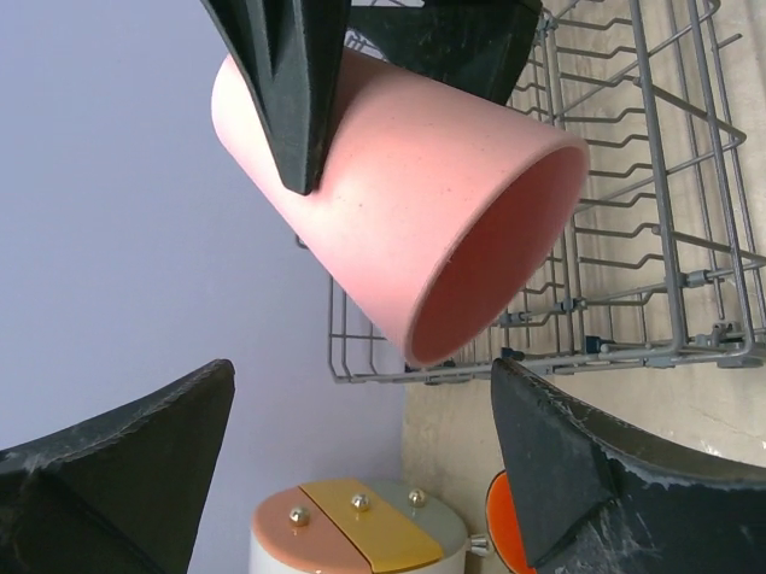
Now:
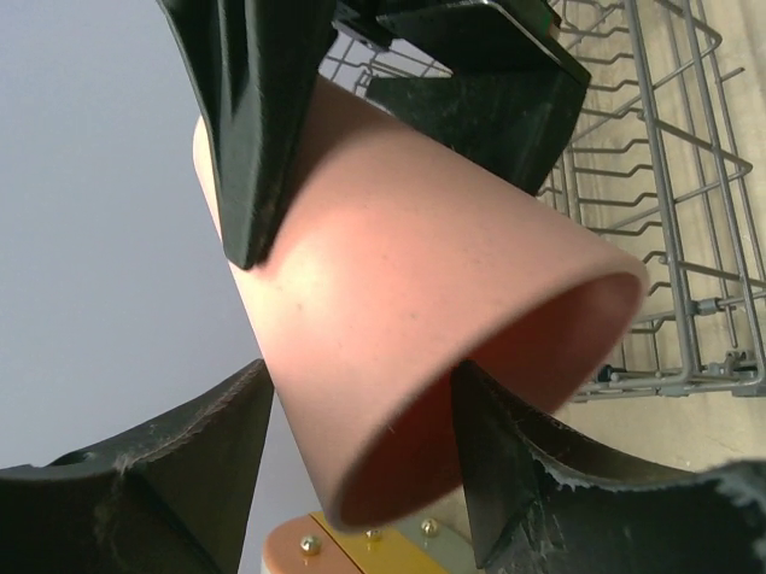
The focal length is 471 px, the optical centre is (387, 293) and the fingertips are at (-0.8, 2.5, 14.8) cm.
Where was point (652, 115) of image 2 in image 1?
[648, 81]
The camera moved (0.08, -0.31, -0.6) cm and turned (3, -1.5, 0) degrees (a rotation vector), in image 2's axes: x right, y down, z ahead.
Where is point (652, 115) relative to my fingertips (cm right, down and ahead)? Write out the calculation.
In image 1: (648, 81)
Lens distortion: small
With the camera's turn undone = (648, 81) rotated by (-3, 1.5, 0) degrees = (658, 107)
Shift in y = 107 − 115 = -8 px, too small to triangulate
Depth ≈ 27.9 cm
Right of the camera ≈ 15.9 cm
Down from the camera ≈ -10.7 cm
From the fingertips = (right, down, depth) − fingertips = (15.9, -10.7, 27.9) − (-0.8, 2.5, 14.8) = (16.7, -13.2, 13.1) cm
Would closing now pinch that exact spot? no
